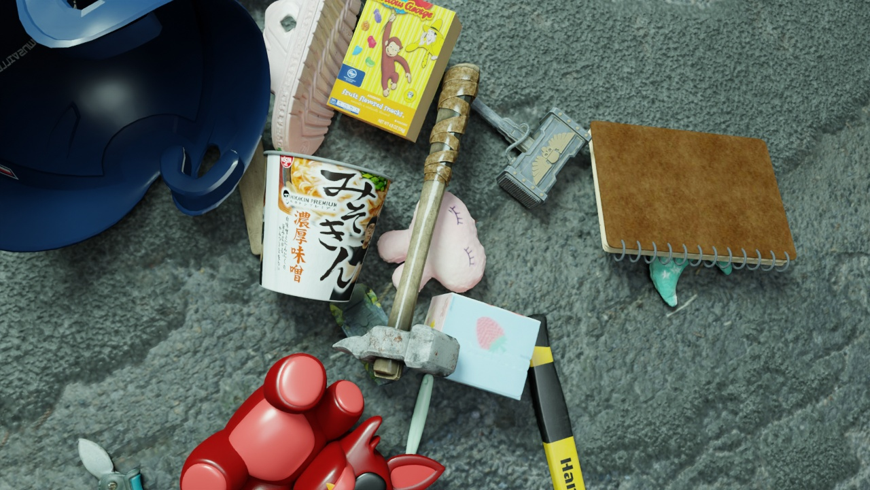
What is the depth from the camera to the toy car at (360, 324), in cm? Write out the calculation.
Edge pixels: (341, 302), (390, 383)
Actual size across the view: about 9.5 cm
Size in pixels = sqrt((390 - 341)^2 + (383 - 302)^2) = 95 px
Focal length: about 620 px
Distance = focal length * actual size / size in pixels = 620 * 9.5 / 95 = 62.0 cm
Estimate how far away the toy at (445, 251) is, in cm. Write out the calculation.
Edge pixels: (392, 283), (476, 226)
Actual size across the view: about 10.4 cm
Size in pixels = sqrt((476 - 392)^2 + (283 - 226)^2) = 102 px
Distance = focal length * actual size / size in pixels = 620 * 10.4 / 102 = 63.2 cm
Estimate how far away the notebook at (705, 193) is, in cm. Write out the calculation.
Edge pixels: (594, 188), (784, 208)
Actual size across the view: about 21.3 cm
Size in pixels = sqrt((784 - 594)^2 + (208 - 188)^2) = 191 px
Distance = focal length * actual size / size in pixels = 620 * 21.3 / 191 = 69.1 cm
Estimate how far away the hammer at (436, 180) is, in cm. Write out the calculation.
Edge pixels: (456, 64), (428, 374)
Actual size across the view: about 29.6 cm
Size in pixels = sqrt((456 - 428)^2 + (374 - 64)^2) = 311 px
Distance = focal length * actual size / size in pixels = 620 * 29.6 / 311 = 59.0 cm
